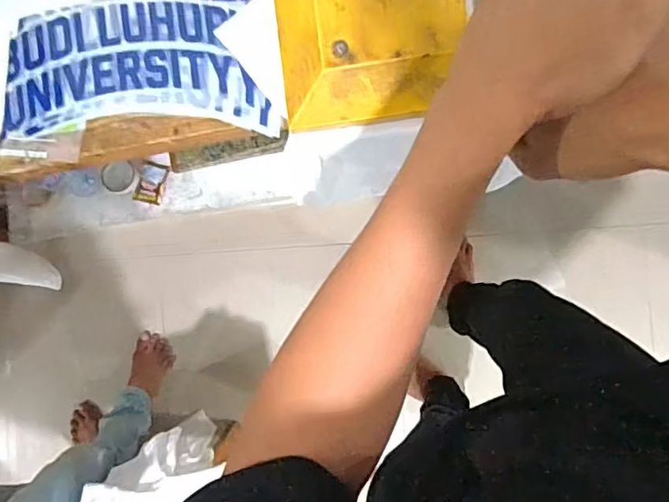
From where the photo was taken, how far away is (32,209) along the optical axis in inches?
53.43

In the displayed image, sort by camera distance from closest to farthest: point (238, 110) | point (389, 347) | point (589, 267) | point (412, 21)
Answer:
point (389, 347) → point (412, 21) → point (238, 110) → point (589, 267)

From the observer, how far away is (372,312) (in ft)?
0.997

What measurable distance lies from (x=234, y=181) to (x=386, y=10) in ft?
3.128

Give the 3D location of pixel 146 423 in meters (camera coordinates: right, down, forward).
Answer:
(-0.447, 0.410, 1.304)

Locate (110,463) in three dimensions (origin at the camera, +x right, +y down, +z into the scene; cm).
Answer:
(-42.7, 40.4, 104.4)

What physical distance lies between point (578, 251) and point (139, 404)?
1.136m

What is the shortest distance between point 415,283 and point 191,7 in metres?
0.515

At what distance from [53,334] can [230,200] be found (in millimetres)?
586

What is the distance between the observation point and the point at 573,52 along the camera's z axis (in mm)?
260

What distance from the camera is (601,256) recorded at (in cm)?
137.6

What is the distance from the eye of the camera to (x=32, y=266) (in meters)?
0.809

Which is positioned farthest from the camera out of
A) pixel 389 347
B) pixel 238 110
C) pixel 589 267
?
pixel 589 267

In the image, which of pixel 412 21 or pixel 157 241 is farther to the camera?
pixel 157 241

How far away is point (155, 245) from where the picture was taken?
1398 mm

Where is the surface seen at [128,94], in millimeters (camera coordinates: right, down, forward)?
(-248, -189, 657)

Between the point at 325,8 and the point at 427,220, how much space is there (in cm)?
25.2

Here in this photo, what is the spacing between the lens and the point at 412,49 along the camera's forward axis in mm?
449

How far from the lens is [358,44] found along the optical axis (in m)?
0.450

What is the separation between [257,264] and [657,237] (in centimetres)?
98.3

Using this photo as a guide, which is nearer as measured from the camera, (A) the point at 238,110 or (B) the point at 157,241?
(A) the point at 238,110

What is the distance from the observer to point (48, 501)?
86.2 cm

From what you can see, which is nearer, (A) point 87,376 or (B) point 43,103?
(B) point 43,103
